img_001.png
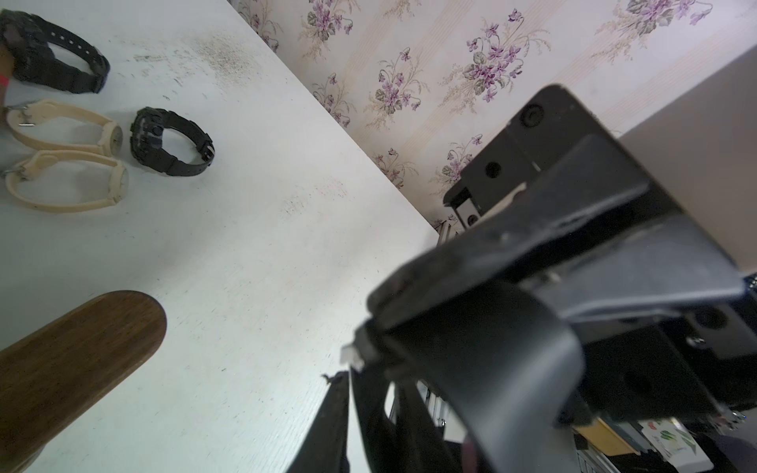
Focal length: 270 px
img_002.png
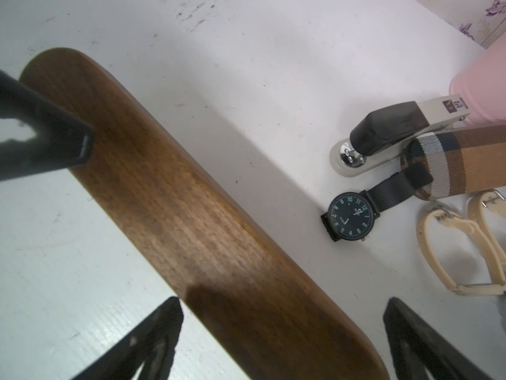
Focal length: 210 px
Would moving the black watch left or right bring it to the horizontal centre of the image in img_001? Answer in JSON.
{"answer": "right"}
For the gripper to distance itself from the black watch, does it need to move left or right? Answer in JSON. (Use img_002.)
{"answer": "left"}
